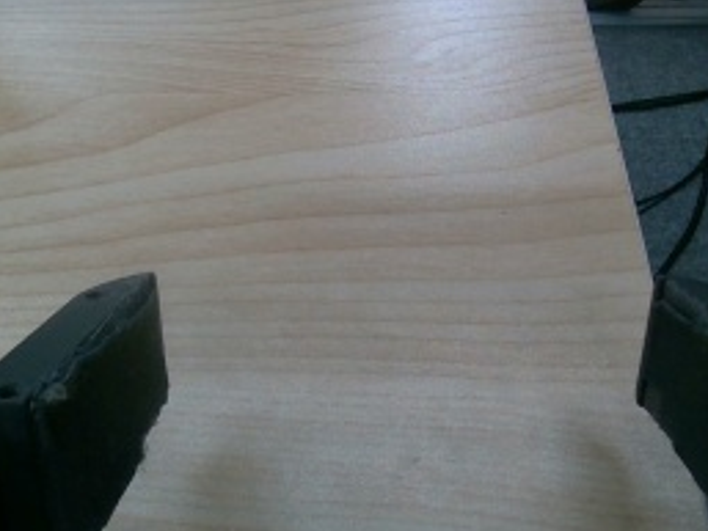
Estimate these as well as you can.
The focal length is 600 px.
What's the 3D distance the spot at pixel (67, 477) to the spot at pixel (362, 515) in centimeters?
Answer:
Around 5.6 centimetres
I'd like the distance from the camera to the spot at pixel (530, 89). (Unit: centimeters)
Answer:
Around 16.6 centimetres
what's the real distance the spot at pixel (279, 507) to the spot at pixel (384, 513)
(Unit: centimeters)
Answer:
Around 1.9 centimetres
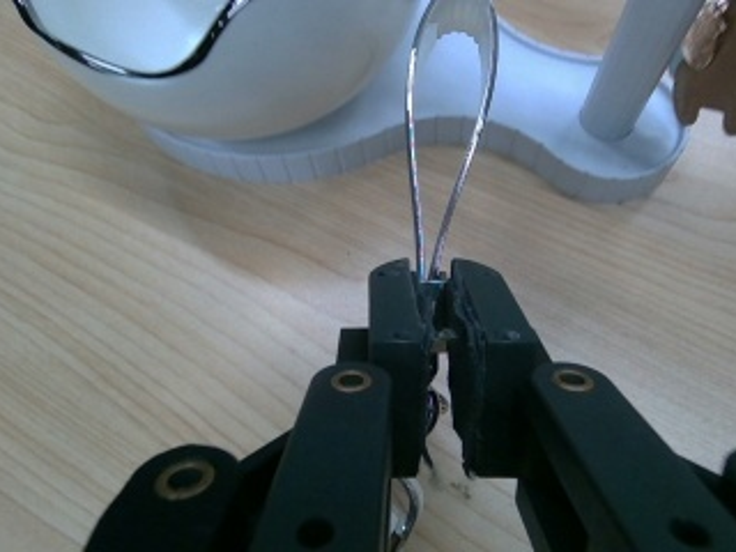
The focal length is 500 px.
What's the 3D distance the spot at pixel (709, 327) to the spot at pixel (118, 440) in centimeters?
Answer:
Around 20.0 centimetres
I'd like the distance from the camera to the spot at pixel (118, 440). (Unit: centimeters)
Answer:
Around 16.7 centimetres
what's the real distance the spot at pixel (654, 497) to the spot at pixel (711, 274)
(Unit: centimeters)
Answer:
Around 15.2 centimetres
